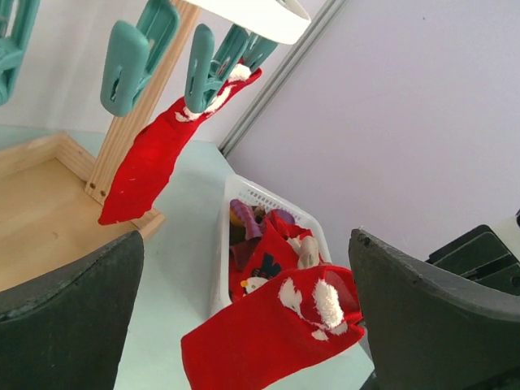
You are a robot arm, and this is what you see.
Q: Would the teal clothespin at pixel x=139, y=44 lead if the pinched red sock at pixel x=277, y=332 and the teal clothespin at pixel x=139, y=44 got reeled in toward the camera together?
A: yes
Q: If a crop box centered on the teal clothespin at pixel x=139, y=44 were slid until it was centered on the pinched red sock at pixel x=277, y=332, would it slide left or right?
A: right
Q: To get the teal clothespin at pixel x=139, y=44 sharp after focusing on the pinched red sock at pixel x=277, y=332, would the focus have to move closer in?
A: yes
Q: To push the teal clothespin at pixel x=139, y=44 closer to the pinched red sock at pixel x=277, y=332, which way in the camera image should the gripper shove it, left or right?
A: right
